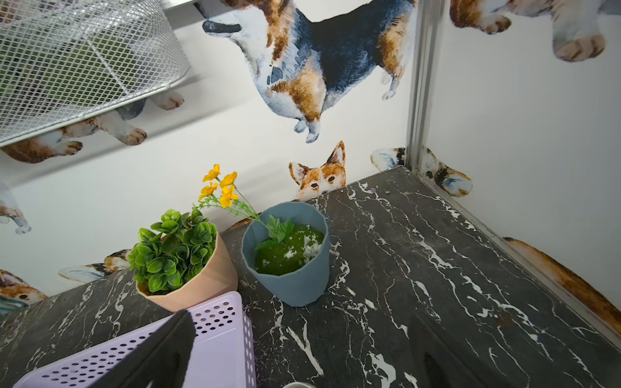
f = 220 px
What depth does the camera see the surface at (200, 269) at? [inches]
13.5 in

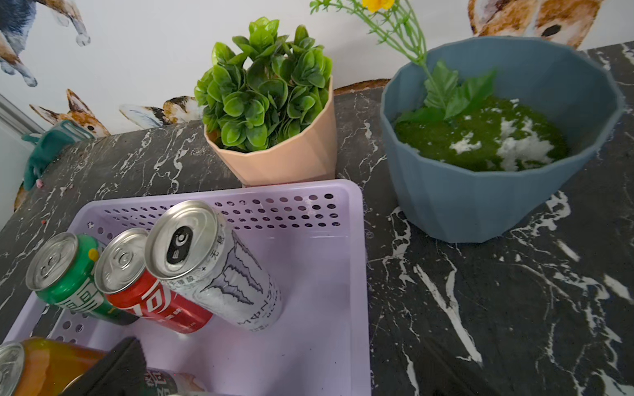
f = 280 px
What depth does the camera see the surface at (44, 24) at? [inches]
15.3 in

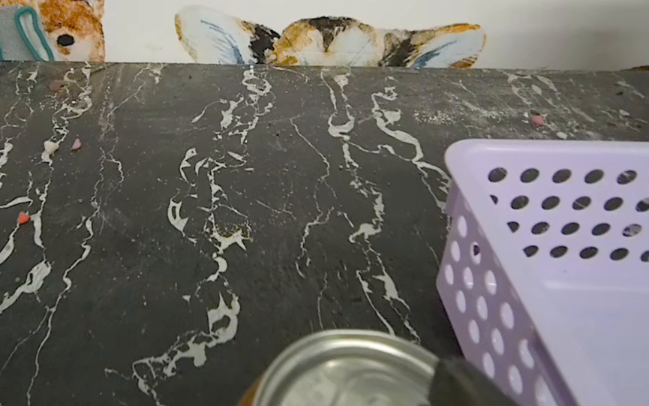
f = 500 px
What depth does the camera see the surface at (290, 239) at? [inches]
12.3 in

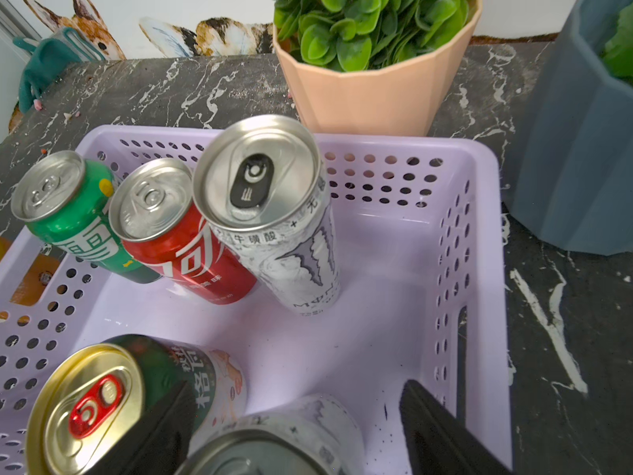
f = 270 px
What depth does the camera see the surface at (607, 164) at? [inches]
5.8 in

